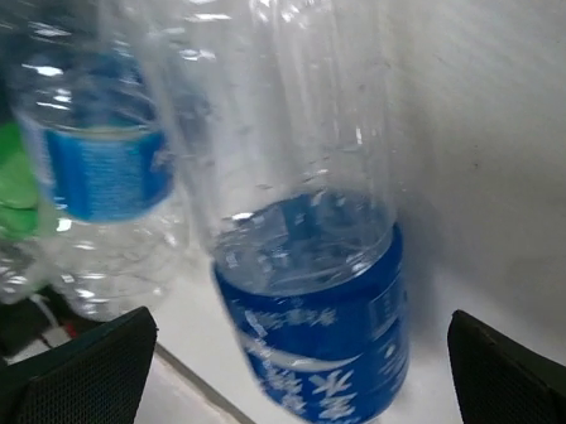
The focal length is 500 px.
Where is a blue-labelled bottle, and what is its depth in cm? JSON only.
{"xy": [111, 211], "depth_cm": 19.7}
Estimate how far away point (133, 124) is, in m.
0.177
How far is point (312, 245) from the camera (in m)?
0.153
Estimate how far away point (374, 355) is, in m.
0.163
